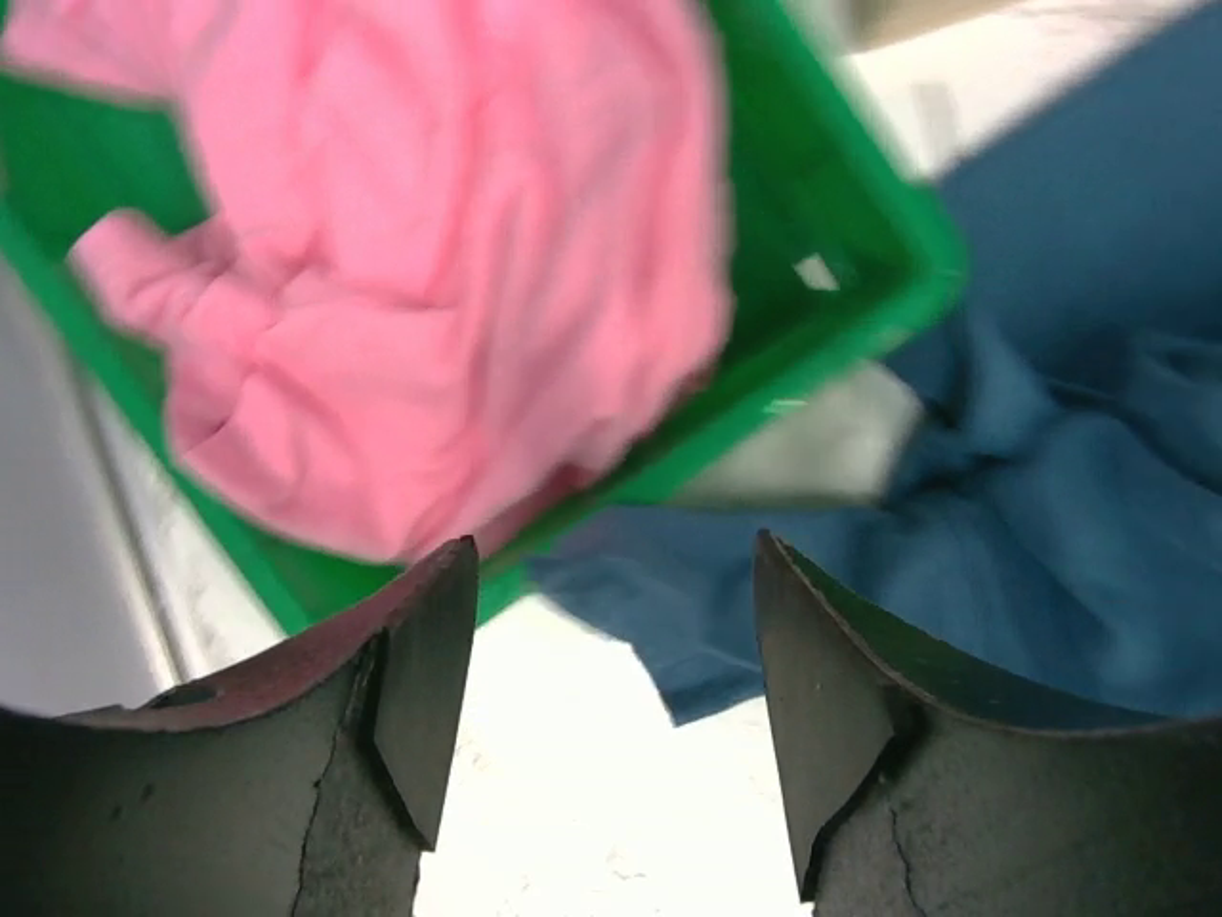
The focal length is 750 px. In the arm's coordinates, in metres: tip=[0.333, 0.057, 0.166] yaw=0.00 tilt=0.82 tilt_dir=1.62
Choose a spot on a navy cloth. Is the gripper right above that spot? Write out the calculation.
Navy cloth: at (1045, 530)
Going straight down, the gripper lands at: (632, 503)
Offset right in the image ≈ 0.151 m
Offset up in the image ≈ -0.015 m
Image right, in the arm's axes = (cos(yaw), sin(yaw)) = (cos(0.00), sin(0.00)) = (1.000, 0.000)
Image up, in the arm's axes = (-sin(yaw), cos(yaw)) = (0.000, 1.000)
Move = offset right × image right + offset up × image up = 0.151 × (1.000, 0.000) + (-0.015) × (0.000, 1.000) = (0.151, -0.015) m
New position = tip + move = (0.333, 0.057) + (0.151, -0.015) = (0.484, 0.042) m
Distance to move = √(0.151² + (-0.015)²) = 0.152 m
Lined up (within 0.02 m)? 0.152 ≥ 0.02, so no
